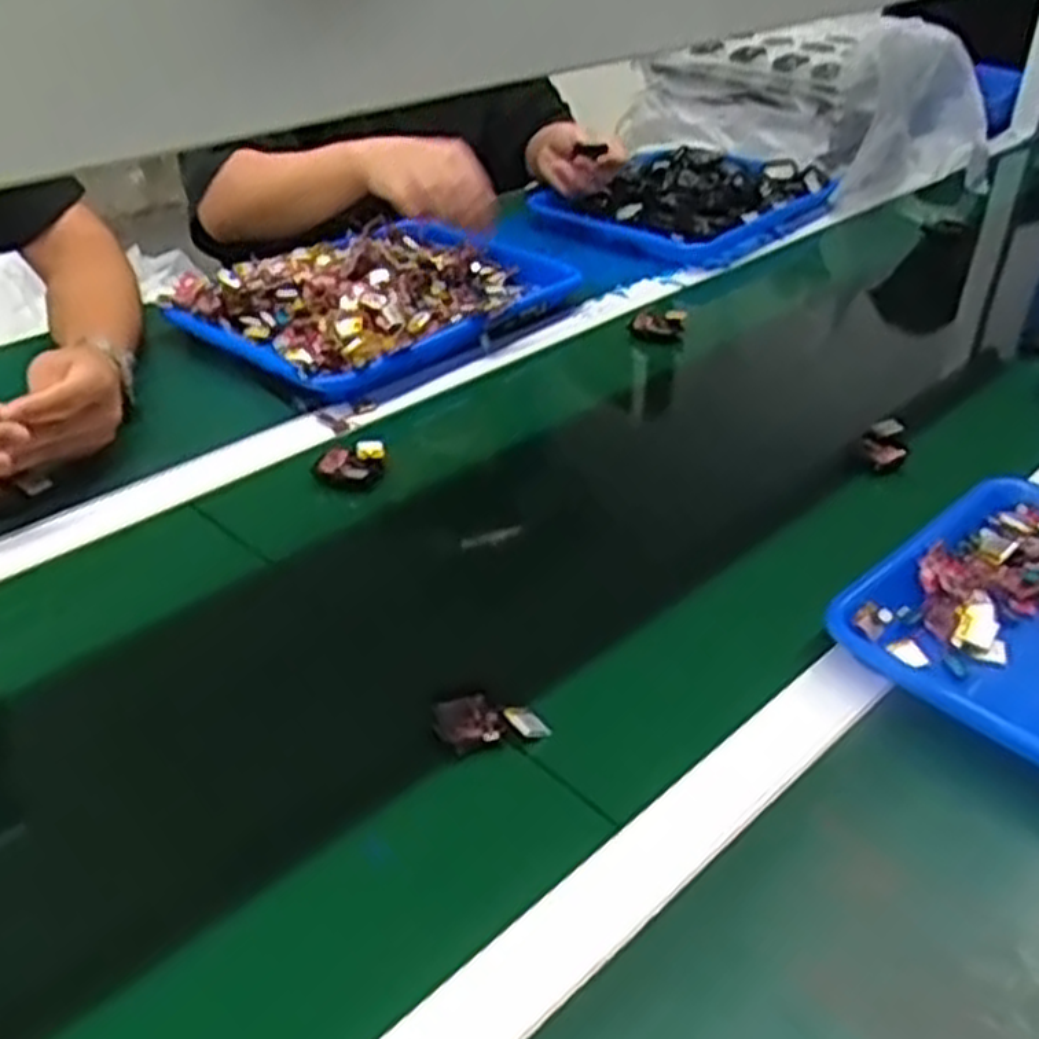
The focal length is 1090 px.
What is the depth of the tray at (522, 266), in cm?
102.1
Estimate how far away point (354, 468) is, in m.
0.79
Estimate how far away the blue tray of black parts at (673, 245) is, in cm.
129.9
